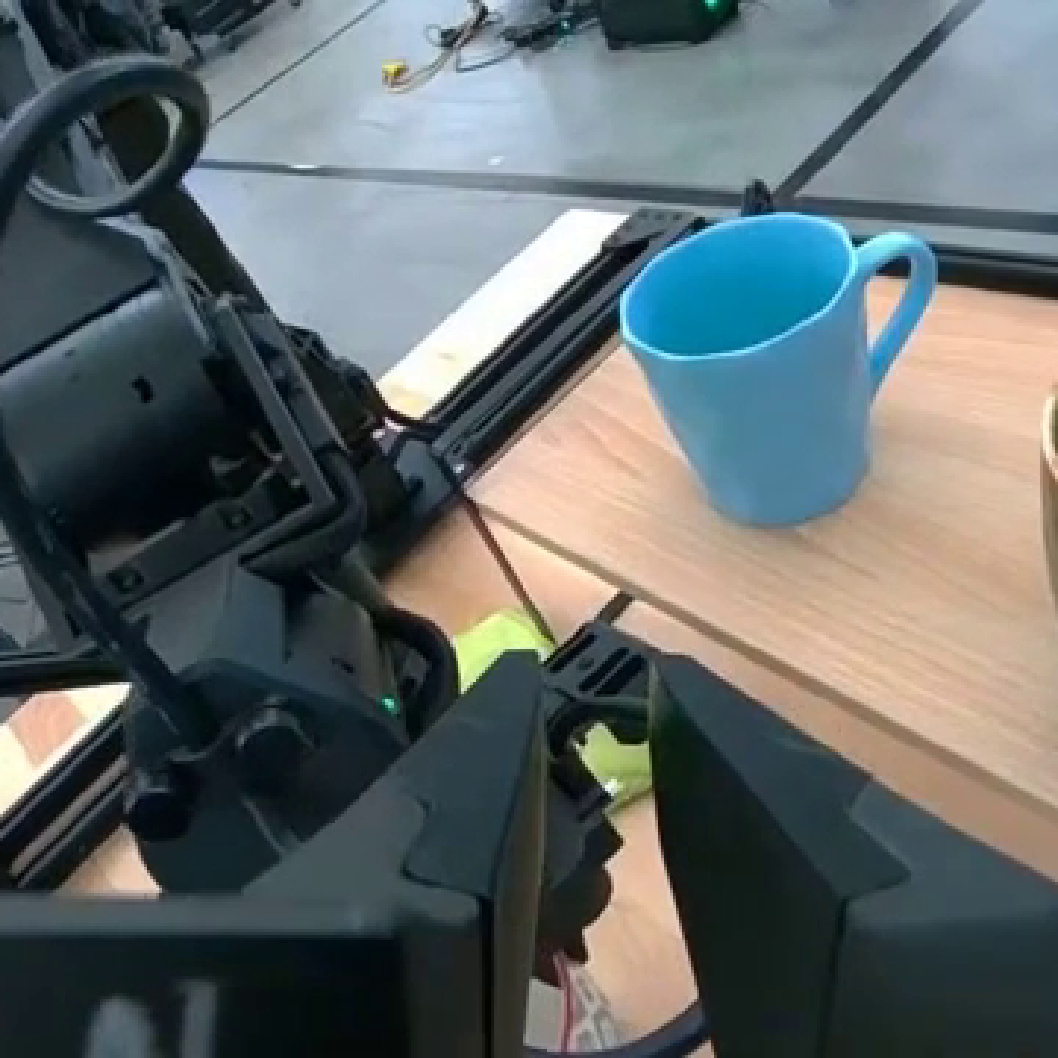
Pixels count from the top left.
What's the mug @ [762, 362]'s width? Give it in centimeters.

It's about 10.1 cm across.

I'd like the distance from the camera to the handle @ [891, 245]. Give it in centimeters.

The camera is 35.0 cm from the handle @ [891, 245].

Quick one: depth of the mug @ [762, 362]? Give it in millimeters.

It's about 326 mm away.

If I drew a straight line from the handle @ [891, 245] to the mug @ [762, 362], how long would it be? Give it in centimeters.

It's about 7.6 cm.

